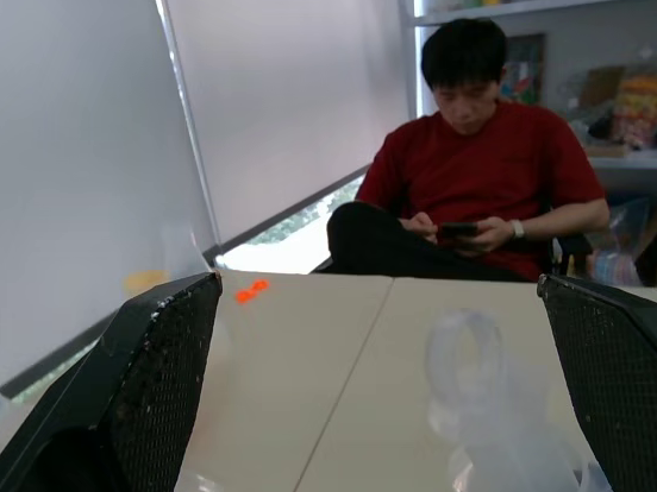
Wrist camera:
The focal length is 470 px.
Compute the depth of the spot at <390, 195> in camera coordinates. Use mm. Looking through the camera, the spot at <390, 195> is about 1276 millimeters away.
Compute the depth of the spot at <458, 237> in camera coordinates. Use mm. Looking through the camera, the spot at <458, 237> is about 1009 millimeters away.
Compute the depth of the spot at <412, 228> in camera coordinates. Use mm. Looking through the camera, the spot at <412, 228> is about 1057 millimeters away.
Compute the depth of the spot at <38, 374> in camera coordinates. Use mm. Looking through the camera, the spot at <38, 374> is about 717 millimeters away.
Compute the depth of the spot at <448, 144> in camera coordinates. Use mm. Looking through the camera, the spot at <448, 144> is about 1176 millimeters away.
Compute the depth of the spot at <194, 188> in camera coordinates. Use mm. Looking through the camera, the spot at <194, 188> is about 1068 millimeters away.
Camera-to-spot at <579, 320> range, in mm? The spot at <579, 320> has a depth from the camera of 88 millimeters.
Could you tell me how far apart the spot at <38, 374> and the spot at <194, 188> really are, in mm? Taking depth into account, the spot at <38, 374> and the spot at <194, 188> are 503 millimeters apart.
